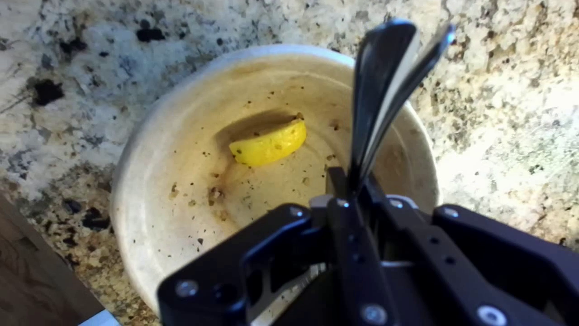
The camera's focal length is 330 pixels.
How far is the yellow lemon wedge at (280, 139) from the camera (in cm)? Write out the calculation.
Actual size ≈ 5.6 cm
Opposite edges: (235, 159), (306, 129)
Apparent size = √((306 - 235)² + (159 - 129)²) = 77 px
Distance = focal length · actual size / apparent size = 330 · 5.6 / 77 = 24.0 cm
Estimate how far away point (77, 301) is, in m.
1.369
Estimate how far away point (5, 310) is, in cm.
131.4
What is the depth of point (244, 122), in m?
0.242
